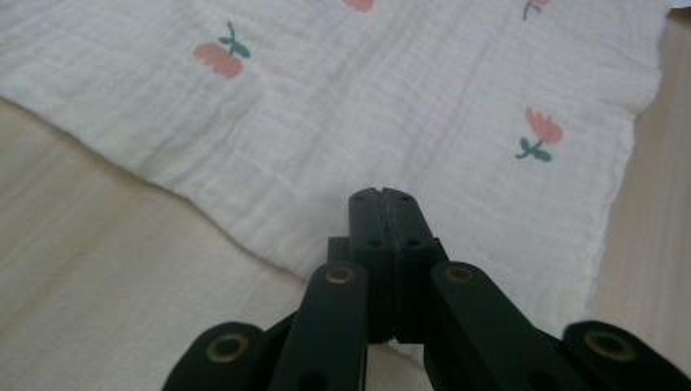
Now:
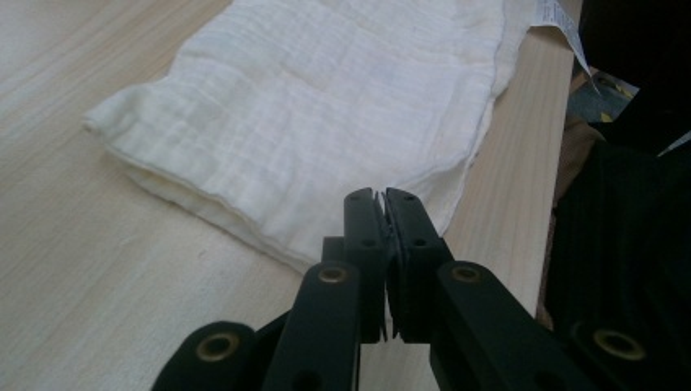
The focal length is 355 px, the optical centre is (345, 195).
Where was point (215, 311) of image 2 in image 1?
hidden
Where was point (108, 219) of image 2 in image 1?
[240, 243]
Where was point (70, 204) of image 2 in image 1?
[200, 224]
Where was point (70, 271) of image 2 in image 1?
[206, 304]
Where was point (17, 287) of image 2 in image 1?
[155, 320]
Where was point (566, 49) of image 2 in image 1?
out of view
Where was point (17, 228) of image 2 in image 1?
[150, 251]
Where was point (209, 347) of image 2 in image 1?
on the gripper
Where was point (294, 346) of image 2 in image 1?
on the gripper
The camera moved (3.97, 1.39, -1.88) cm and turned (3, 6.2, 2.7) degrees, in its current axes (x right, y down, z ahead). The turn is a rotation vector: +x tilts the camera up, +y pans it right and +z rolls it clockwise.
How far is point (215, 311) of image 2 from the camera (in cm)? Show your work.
Same point in image 1: hidden, so can't triangulate
Depth by eye ≈ 11.8 cm
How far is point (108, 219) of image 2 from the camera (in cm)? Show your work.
Same point in image 1: (240, 243)
Lens distortion: small
With the camera's turn undone = (240, 243) rotated by (-3, -6.2, -2.7) degrees = (198, 270)
Disparity in x = 198 - 108 = 90 px
Pixels from centre = 198 - 345 = -147 px
Depth = (focal length · move right - pixels from centre · move ahead) / disparity = (355 · 3.97 - (-147) · (-1.88)) / 90 = (1409.35 - 276.36) / 90 = 1132.99 / 90 = 12.6 cm
